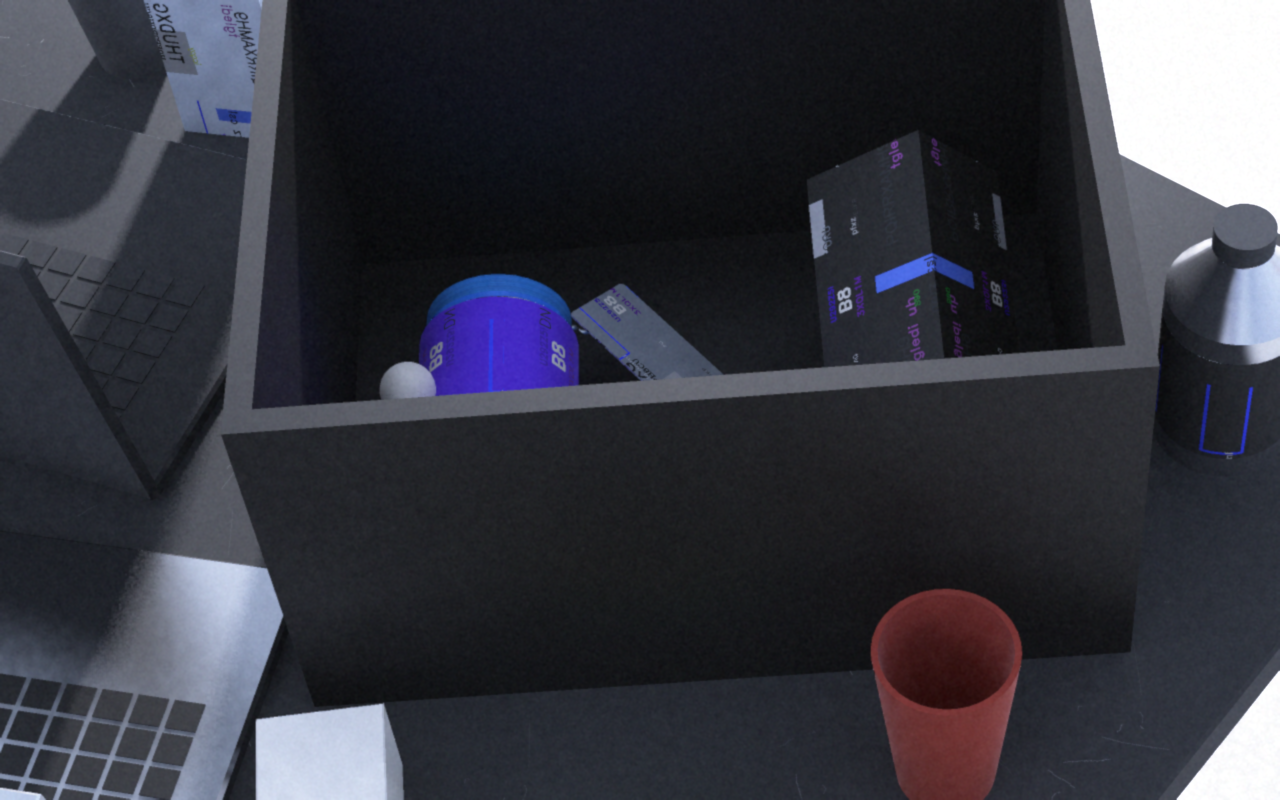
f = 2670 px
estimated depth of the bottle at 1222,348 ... 1.28 m
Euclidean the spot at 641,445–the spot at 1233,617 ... 0.33 m
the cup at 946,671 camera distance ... 1.24 m
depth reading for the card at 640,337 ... 1.40 m
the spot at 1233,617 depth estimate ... 1.30 m
